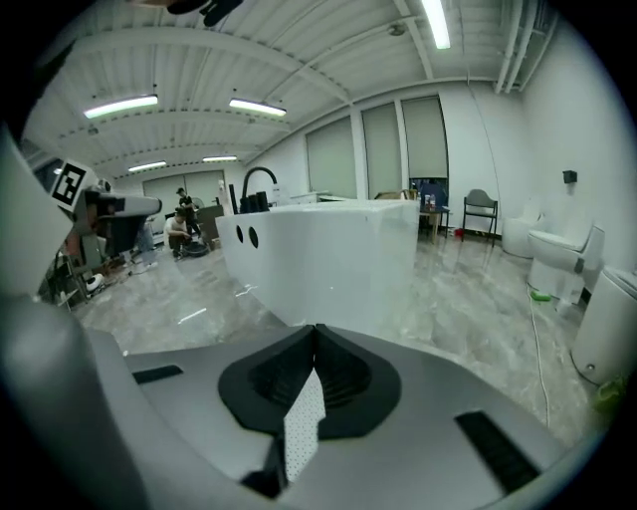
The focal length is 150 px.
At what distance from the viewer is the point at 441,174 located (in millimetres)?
2148

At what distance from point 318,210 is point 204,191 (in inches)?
251.68

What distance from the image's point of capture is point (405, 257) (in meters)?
0.56

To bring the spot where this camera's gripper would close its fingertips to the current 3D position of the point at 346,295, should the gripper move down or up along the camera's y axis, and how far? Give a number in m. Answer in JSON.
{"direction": "down", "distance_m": 0.063}

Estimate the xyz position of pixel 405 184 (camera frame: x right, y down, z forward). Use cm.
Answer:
(173.1, -131.9, 257.2)

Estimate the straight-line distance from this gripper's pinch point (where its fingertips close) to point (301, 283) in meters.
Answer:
0.42

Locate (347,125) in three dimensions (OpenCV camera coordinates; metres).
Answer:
(0.711, -2.983, 2.885)

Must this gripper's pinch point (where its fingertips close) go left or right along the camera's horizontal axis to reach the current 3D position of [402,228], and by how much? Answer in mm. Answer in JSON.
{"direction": "right", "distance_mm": 280}

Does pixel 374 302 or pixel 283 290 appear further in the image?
pixel 283 290

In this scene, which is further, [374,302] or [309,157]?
[309,157]

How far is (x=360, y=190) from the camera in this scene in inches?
126.12

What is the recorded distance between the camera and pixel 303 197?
3.73m

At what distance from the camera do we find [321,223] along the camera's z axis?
37.0cm

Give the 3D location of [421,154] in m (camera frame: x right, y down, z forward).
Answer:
(1.993, -1.860, 2.248)

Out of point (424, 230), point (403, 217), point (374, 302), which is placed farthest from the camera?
point (424, 230)

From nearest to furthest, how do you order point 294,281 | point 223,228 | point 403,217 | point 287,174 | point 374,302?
1. point 374,302
2. point 403,217
3. point 294,281
4. point 223,228
5. point 287,174

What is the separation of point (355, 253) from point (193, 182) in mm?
6615

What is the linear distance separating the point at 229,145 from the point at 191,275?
15.483 ft

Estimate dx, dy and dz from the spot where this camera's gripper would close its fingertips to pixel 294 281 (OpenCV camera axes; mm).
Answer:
(-81, 58, 444)

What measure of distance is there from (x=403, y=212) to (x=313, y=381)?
0.68 metres

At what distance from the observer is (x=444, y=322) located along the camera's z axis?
60.7 centimetres

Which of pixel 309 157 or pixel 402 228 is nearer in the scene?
pixel 402 228

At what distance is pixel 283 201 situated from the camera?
184.25 inches

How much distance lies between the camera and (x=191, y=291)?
3.681 ft

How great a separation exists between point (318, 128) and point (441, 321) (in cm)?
461.2

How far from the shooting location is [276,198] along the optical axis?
4.62 metres

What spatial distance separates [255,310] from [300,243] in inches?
26.65
